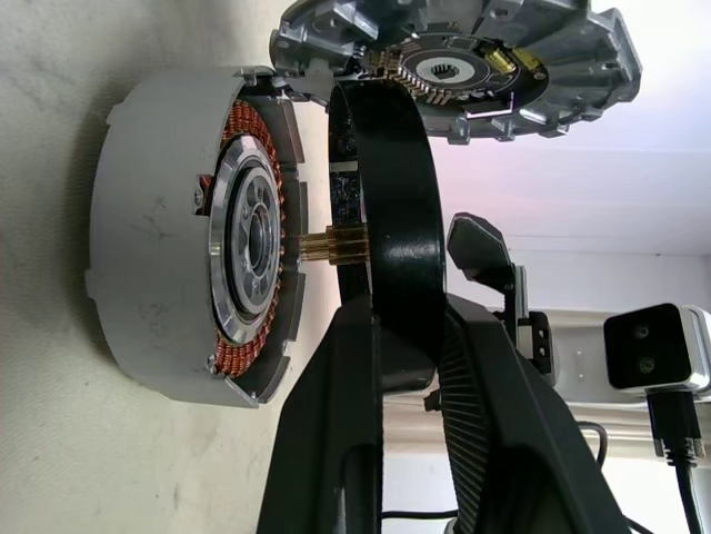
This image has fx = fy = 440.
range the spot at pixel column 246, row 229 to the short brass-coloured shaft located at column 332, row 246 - 25 millimeters
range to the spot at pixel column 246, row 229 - 125 millimeters
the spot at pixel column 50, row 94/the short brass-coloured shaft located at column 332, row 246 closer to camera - The spot at pixel column 50, row 94
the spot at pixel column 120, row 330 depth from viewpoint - 99 millimeters
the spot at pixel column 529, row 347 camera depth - 253 millimeters
